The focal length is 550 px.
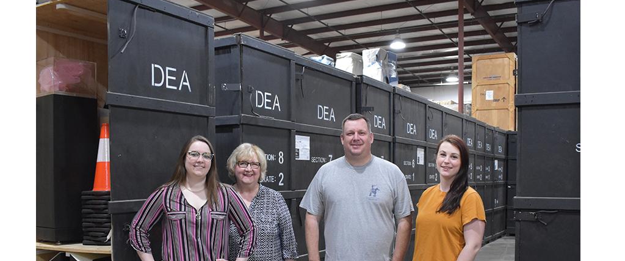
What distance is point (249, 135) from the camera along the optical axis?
4.16 metres

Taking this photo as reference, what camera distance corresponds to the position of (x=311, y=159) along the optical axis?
16.4 ft

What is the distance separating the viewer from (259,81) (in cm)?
433

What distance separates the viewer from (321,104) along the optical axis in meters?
5.22

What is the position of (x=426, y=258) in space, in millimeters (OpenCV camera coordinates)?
(651, 729, 3145)

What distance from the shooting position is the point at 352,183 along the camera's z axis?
135 inches

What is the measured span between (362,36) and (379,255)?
44.4 feet

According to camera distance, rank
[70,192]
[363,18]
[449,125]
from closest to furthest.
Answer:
[70,192] → [449,125] → [363,18]

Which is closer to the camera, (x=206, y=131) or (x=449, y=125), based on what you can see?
(x=206, y=131)

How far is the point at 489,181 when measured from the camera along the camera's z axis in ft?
38.9

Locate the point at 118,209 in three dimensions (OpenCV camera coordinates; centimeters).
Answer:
(-109, 44, 307)

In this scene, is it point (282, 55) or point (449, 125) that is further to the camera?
point (449, 125)

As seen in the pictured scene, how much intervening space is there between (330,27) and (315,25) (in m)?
0.41

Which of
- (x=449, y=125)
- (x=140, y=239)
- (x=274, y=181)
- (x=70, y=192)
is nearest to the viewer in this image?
(x=140, y=239)

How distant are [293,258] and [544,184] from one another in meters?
1.62

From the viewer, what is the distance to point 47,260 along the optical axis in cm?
372

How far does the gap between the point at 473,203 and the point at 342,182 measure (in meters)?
0.80

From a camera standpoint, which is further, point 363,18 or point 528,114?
point 363,18

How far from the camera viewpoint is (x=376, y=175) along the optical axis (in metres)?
3.43

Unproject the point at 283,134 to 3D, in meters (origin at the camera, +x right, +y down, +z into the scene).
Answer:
(-0.24, 0.03, 4.60)

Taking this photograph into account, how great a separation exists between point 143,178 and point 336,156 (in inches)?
101

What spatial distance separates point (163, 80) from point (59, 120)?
81cm

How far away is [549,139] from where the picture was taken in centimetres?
321
